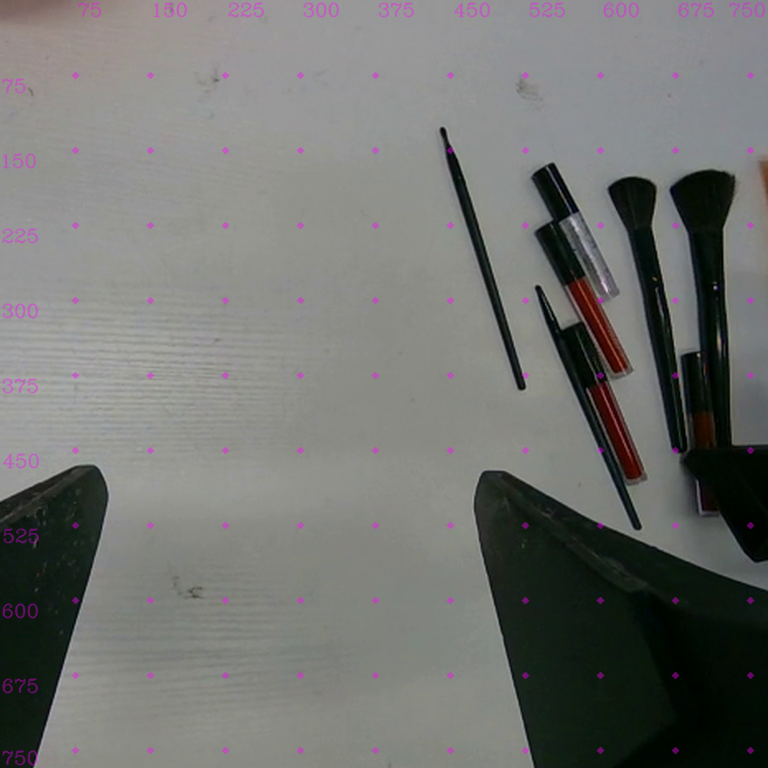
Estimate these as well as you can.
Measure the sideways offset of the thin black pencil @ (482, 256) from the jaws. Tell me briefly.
Looks like 103 mm right.
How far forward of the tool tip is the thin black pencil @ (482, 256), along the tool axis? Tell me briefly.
Roughly 226 mm ahead of the tips.
